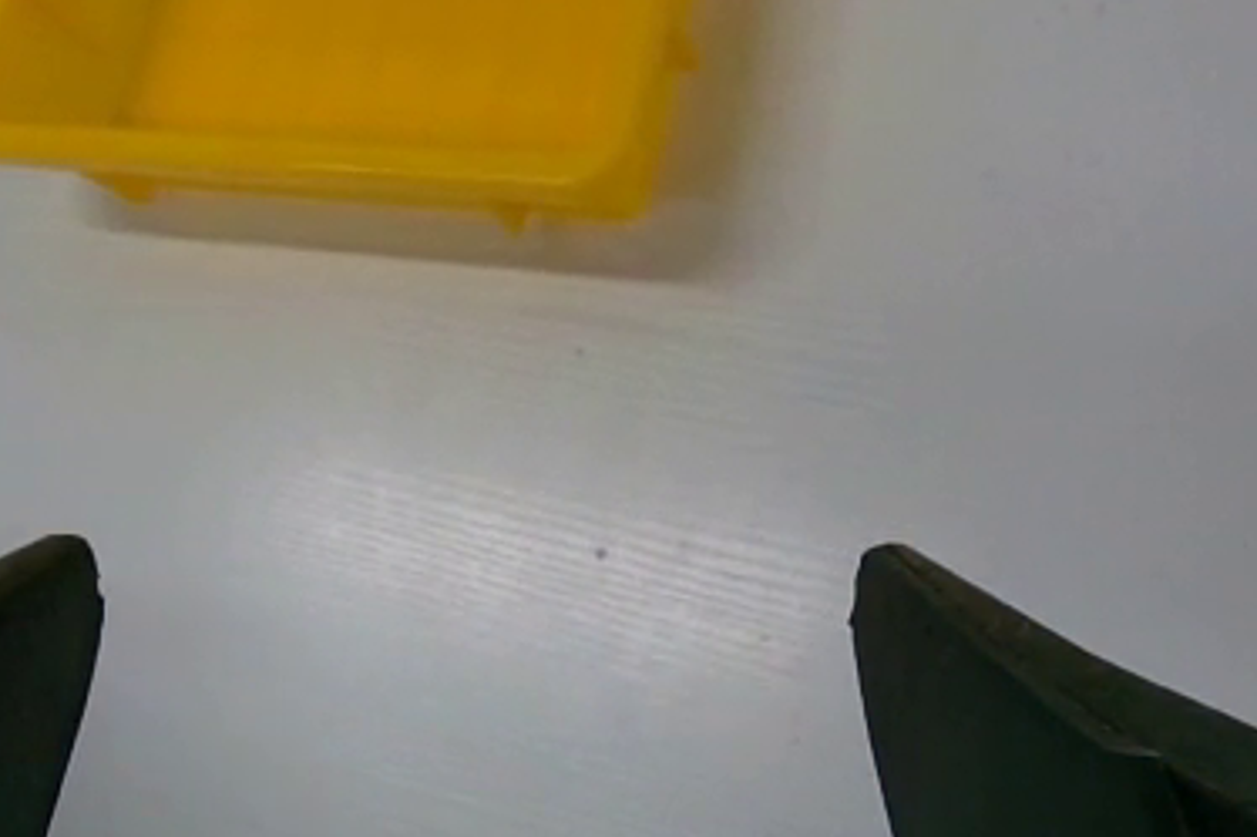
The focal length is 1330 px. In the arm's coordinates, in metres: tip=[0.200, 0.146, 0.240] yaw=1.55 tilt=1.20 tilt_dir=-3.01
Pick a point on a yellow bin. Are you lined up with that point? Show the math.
Yellow bin: at (203, 18)
Spot straight below the gripper: (829, 713)
Offset right in the image ≈ -0.212 m
Offset up in the image ≈ 0.259 m
Image right, in the arm's axes = (cos(yaw), sin(yaw)) = (cos(1.55), sin(1.55)) = (0.021, 1.000)
Image up, in the arm's axes = (-sin(yaw), cos(yaw)) = (-1.000, 0.021)
Move = offset right × image right + offset up × image up = -0.212 × (0.021, 1.000) + 0.259 × (-1.000, 0.021) = (-0.263, -0.207) m
New position = tip + move = (0.200, 0.146) + (-0.263, -0.207) = (-0.063, -0.061) m
Length of the move = √((-0.263)² + (-0.207)²) = 0.335 m
Lined up (within 0.02 m)? 0.335 ≥ 0.02, so no
